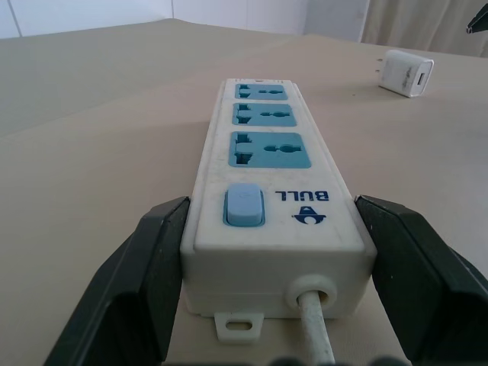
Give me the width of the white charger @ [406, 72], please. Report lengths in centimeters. about 5.0 cm
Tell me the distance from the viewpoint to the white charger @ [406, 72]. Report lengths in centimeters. about 30.8 cm
